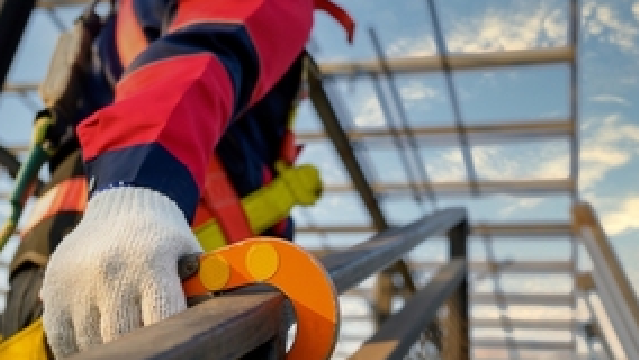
1. Given 300 mm, is the spot at pixel (307, 338) nearer the camera than that? Write 1 for yes and 0 for no.
0
2. How far is the white work glove from me, looking through this camera?
783 mm
3. How far into the scene is the spot at pixel (194, 46), counting from the camera?
1019 mm
4. From this vantage point, how far off is the spot at pixel (133, 190)?
852 mm
5. What's the camera's distance to the spot at pixel (181, 282)?
796 mm
6. Judging from the image, how far is the spot at pixel (194, 46) from the white work glove located at (115, 271)?
337 mm
